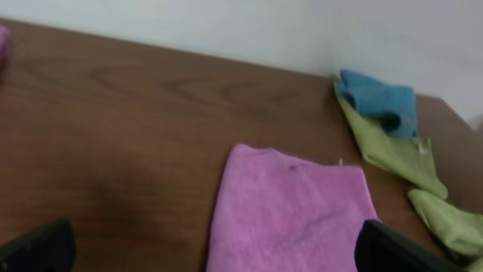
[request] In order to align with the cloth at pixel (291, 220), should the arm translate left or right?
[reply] The answer is right.
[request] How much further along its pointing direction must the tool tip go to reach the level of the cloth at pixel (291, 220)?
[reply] Roughly 8.6 inches ahead of the tips.
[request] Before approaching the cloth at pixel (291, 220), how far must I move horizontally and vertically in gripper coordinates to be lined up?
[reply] Move the gripper 3.8 inches right and 7.8 inches down.
